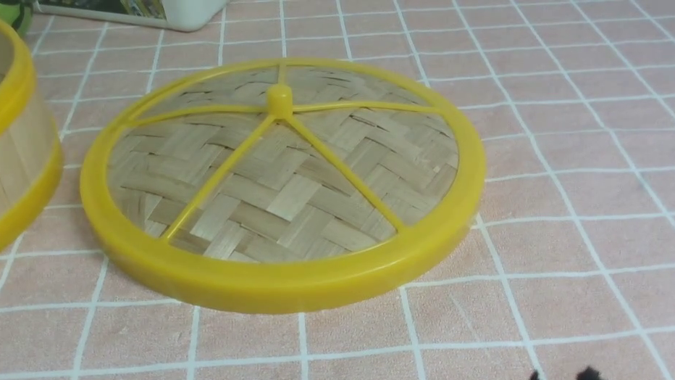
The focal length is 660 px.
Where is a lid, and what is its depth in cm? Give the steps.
Location: (284, 176)
Edge pixels: (84, 202), (484, 169)
Span in pixels = √((484 - 84)² + (202 - 169)²) = 401 px
Actual span ≈ 21.4 cm
Depth = focal length × actual span / span in pixels = 660 × 21.4 / 401 = 35.2 cm
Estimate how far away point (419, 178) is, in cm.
34.3
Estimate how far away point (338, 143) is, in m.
0.352
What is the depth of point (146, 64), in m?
0.501
